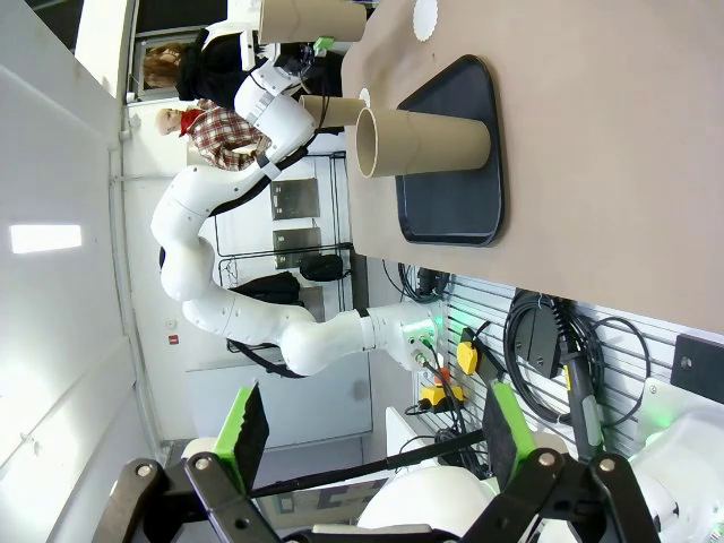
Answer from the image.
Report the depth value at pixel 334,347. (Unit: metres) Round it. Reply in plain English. Relative to the camera, pixel 334,347 sits at a depth of 1.0 m.
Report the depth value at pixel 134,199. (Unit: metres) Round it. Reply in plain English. Relative to the camera, pixel 134,199 sits at a depth of 3.9 m.
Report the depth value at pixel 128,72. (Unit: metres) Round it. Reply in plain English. Relative to the camera, pixel 128,72 sits at a depth of 3.8 m.
